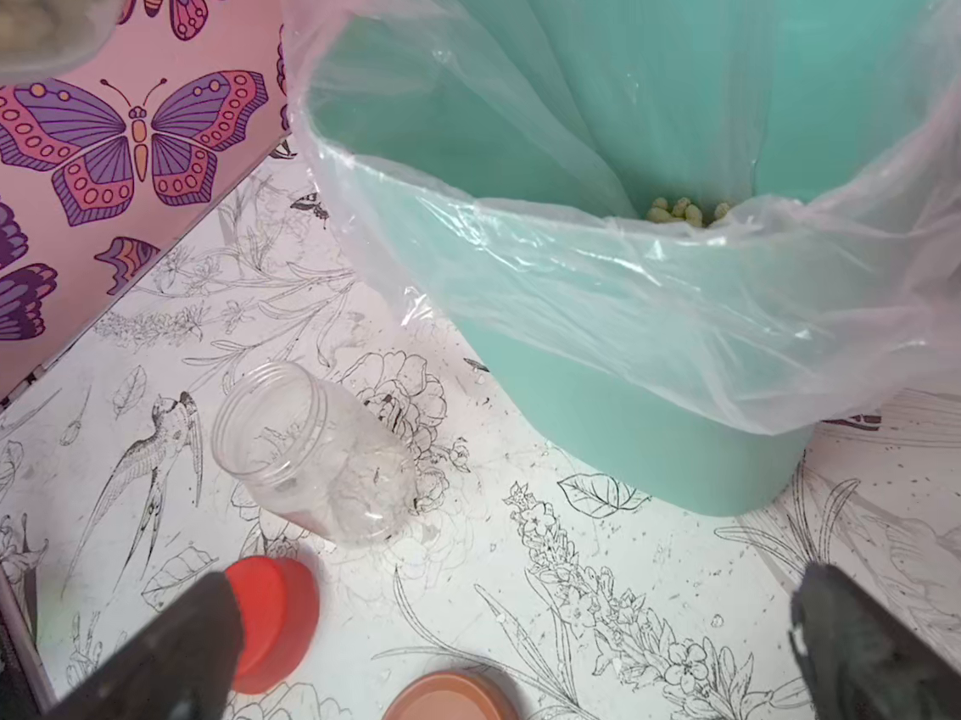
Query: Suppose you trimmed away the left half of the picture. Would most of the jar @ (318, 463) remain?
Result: No
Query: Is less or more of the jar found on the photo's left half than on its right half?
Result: More
